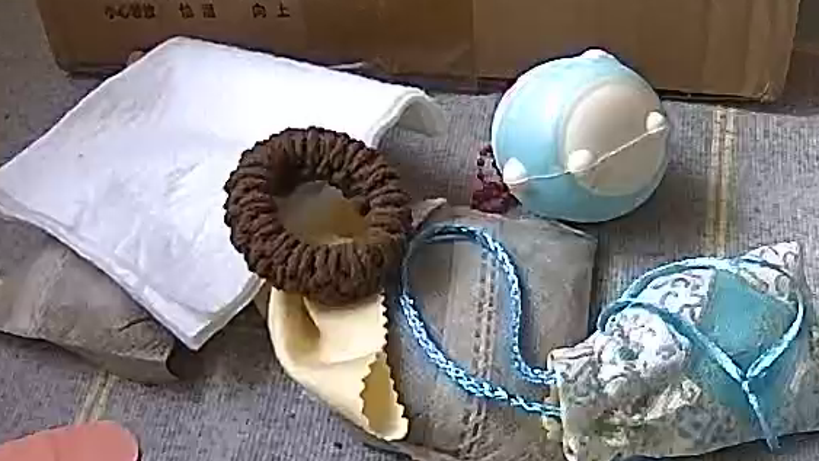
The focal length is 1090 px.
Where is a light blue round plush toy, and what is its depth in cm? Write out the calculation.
Position in the image: (582, 124)
Endpoints: (498, 162), (665, 117)
Size in the image = √((665 − 498)² + (162 − 117)²) = 173 px
Physical size ≈ 4.6 cm
Distance from the camera = focal length × physical size / size in the image = 1090 × 4.6 / 173 = 29.0 cm
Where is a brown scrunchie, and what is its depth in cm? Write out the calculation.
Position in the image: (314, 268)
Endpoints: (229, 184), (403, 242)
Size in the image = √((403 − 229)² + (242 − 184)²) = 183 px
Physical size ≈ 4.5 cm
Distance from the camera = focal length × physical size / size in the image = 1090 × 4.5 / 183 = 26.8 cm
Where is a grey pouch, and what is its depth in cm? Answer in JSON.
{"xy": [57, 301], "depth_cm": 26.4}
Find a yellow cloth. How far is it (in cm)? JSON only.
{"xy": [332, 346], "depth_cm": 25.0}
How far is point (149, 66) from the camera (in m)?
0.311
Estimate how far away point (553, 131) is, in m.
0.274
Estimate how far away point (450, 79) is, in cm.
33.9
